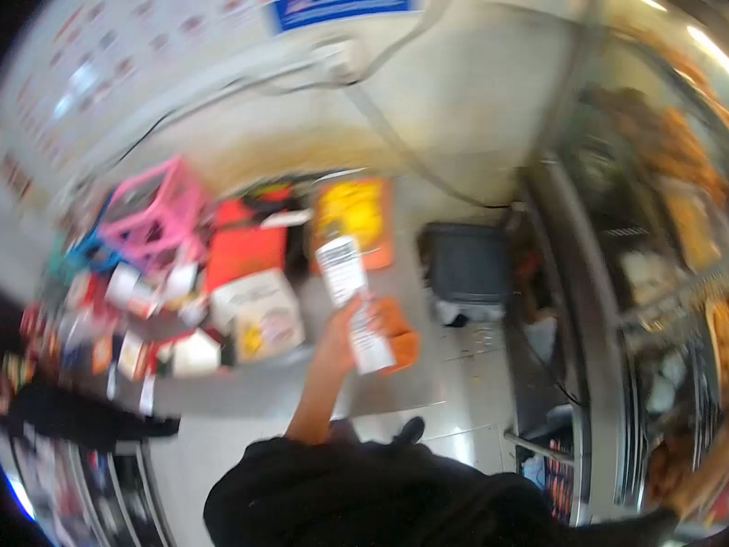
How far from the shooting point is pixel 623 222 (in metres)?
0.427

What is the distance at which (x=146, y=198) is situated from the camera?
1.952ft

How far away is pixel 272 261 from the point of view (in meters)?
0.707

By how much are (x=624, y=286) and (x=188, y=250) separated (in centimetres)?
116.9

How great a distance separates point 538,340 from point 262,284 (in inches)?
44.98

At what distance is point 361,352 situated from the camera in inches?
14.42

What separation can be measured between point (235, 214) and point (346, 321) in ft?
1.916

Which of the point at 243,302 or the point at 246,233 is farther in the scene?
the point at 246,233

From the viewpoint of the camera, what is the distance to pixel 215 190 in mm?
762

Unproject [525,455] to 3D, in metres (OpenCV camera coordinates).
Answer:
(0.702, 0.828, 0.905)

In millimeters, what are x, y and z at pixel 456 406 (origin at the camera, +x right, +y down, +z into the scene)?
(466, 697, 1285)

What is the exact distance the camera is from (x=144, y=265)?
29.42 inches

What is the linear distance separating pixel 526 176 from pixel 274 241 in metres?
0.778

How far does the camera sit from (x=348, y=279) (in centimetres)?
39.1

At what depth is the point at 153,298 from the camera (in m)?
0.728

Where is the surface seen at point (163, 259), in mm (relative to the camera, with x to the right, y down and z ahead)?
(-668, -42, 752)

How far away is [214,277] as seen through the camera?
2.333 ft

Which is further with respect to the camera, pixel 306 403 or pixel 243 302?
pixel 243 302

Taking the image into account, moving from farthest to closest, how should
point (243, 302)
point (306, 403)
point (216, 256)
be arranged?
point (216, 256), point (243, 302), point (306, 403)

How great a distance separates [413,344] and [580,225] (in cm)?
51.9

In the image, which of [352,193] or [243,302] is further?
[352,193]

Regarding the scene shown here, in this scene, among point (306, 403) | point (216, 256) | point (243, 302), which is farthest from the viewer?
point (216, 256)

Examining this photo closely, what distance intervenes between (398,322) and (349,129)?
1.754ft
